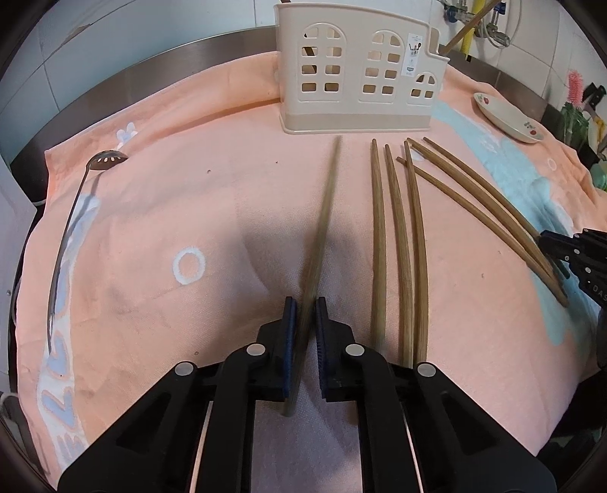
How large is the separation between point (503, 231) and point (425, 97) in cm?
17.4

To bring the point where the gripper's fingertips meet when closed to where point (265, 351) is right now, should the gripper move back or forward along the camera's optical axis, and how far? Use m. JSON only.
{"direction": "back", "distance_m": 0.055}

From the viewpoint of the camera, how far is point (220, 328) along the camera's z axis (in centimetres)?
11.9

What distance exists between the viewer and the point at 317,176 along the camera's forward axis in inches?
7.37

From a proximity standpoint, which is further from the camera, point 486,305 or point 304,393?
point 486,305

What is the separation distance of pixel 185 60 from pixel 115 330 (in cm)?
30.9

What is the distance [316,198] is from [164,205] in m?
0.127

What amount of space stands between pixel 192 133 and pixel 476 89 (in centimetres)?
57.3

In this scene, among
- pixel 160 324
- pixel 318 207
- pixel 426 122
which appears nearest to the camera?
pixel 160 324

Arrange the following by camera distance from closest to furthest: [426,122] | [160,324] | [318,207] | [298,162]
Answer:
[160,324], [318,207], [298,162], [426,122]

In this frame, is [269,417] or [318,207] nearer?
[269,417]

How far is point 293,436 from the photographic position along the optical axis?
8.7 cm

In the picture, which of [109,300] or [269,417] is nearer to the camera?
[269,417]

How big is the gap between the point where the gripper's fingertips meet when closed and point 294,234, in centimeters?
4.9

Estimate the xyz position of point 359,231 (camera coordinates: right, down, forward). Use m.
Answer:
(0.037, -0.009, 0.157)

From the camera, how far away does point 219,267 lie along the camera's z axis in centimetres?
14.1

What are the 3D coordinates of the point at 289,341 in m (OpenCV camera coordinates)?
(-0.006, 0.037, 0.085)

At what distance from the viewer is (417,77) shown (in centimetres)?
18.2

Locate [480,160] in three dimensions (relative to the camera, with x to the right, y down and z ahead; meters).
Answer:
(0.221, -0.107, 0.221)

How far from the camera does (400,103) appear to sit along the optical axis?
0.687ft

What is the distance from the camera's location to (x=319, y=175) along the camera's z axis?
7.40 inches

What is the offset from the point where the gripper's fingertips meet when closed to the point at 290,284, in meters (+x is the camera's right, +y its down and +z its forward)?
(-0.009, -0.012, 0.005)

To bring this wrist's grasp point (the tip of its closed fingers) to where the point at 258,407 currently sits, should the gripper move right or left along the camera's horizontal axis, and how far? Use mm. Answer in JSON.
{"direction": "left", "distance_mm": 24}

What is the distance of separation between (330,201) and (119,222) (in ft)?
0.600

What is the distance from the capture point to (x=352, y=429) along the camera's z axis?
0.089m

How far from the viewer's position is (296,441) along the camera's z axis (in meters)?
0.086

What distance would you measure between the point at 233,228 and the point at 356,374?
125mm
